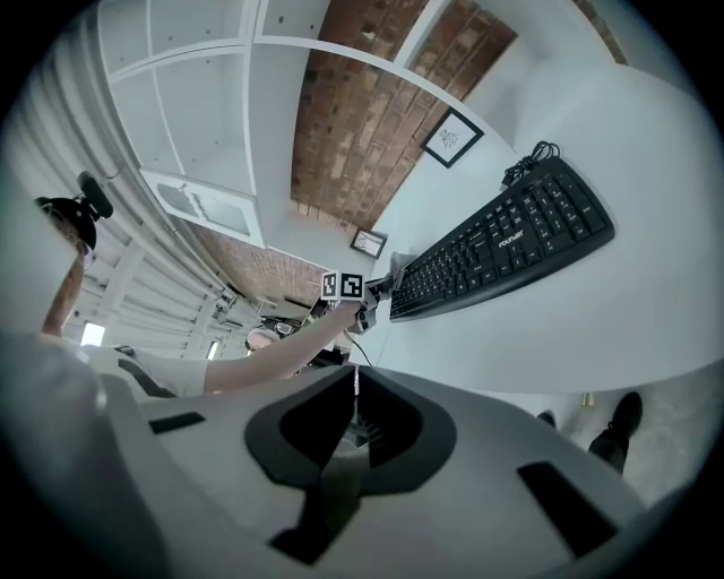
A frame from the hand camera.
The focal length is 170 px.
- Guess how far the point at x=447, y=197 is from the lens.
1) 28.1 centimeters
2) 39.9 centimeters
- 2)
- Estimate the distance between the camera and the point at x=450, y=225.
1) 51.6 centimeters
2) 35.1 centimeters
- 2)
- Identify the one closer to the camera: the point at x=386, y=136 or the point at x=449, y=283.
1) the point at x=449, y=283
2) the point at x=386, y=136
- 1)
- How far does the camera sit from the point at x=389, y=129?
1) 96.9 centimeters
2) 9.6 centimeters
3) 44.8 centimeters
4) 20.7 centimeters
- 3)
